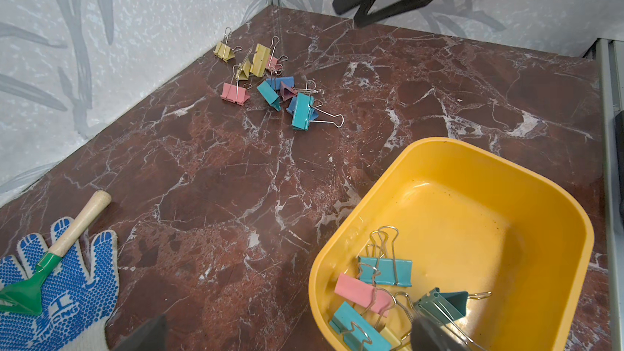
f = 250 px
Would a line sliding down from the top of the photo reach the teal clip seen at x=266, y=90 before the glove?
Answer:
yes
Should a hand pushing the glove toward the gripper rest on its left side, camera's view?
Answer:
yes
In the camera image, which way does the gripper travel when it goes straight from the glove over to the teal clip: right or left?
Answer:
right
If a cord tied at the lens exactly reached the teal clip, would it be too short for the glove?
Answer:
no
